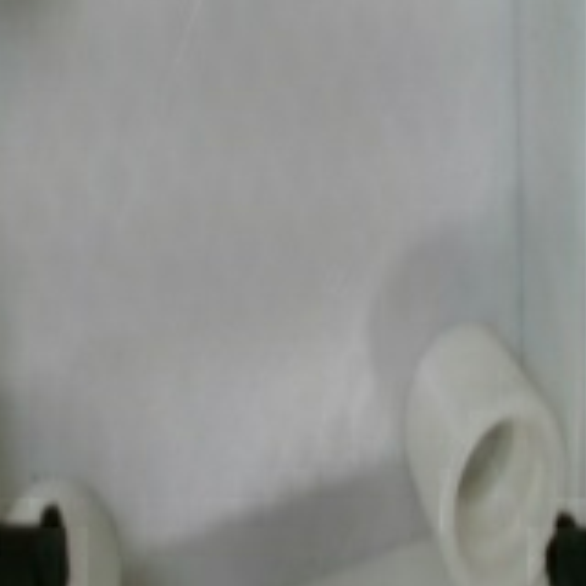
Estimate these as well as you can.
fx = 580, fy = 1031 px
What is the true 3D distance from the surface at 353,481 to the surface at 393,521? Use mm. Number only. 15
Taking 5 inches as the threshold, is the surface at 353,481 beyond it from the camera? yep
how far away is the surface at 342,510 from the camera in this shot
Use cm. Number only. 16.9
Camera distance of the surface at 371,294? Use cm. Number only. 15.8
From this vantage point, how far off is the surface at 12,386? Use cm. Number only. 14.3
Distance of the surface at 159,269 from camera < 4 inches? nope
